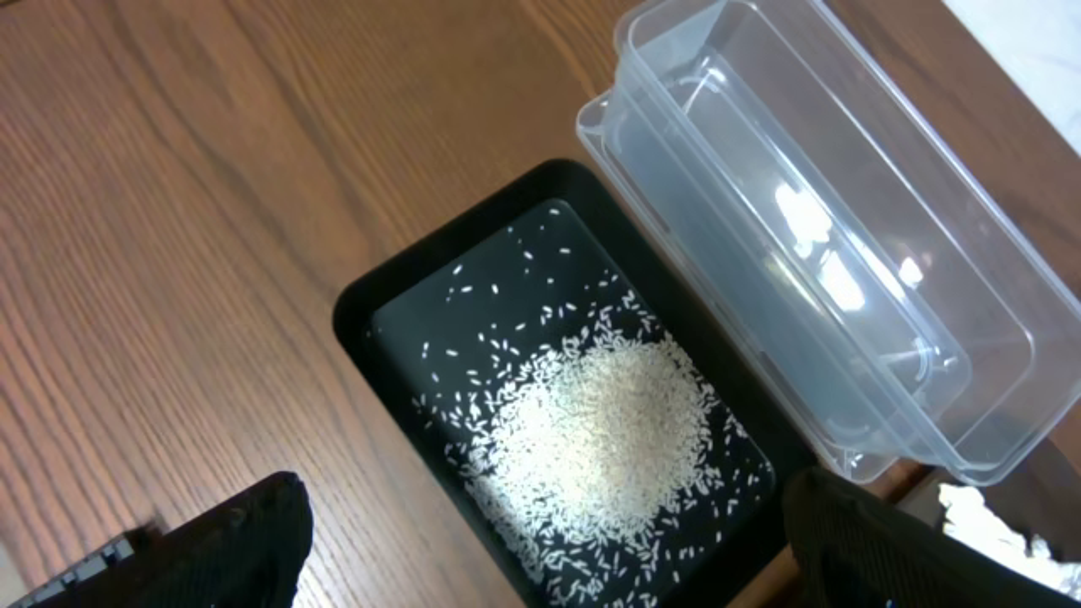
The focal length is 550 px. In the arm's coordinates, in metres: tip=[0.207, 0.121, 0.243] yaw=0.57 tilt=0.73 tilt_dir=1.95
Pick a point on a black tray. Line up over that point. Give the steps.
Black tray: pixel (399, 301)
Going straight down, the gripper lands at: (472, 464)
Gap right in the picture ≈ -0.050 m
Gap up in the picture ≈ 0.098 m
Picture right, in the arm's axes = (cos(yaw), sin(yaw)) = (cos(0.57), sin(0.57)) = (0.842, 0.540)
Picture up, in the arm's axes = (-sin(yaw), cos(yaw)) = (-0.540, 0.842)
Move = gap right × picture right + gap up × picture up = -0.050 × (0.842, 0.540) + 0.098 × (-0.540, 0.842) = (-0.095, 0.056) m
Goal = tip + move = (0.207, 0.121) + (-0.095, 0.056) = (0.112, 0.177) m
Length of the move = √((-0.095)² + 0.056²) = 0.110 m
Lined up before moving (within 0.02 m)? 0.110 ≥ 0.02, so no
